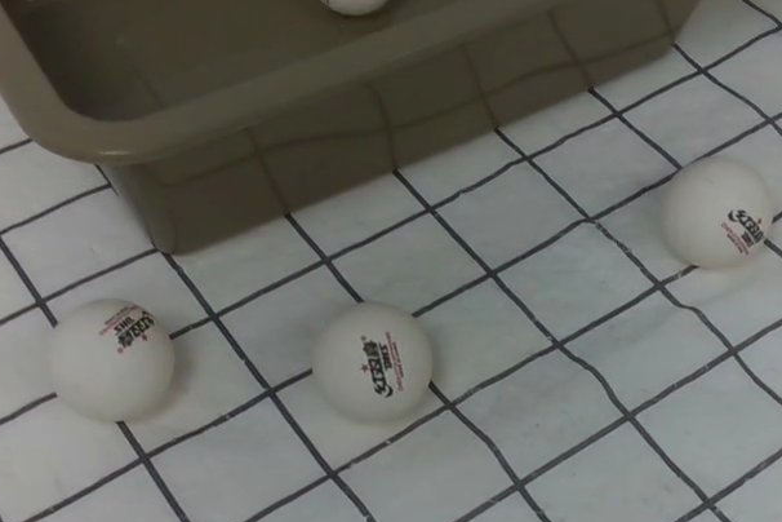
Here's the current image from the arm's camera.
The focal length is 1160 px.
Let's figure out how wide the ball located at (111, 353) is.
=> 0.040m
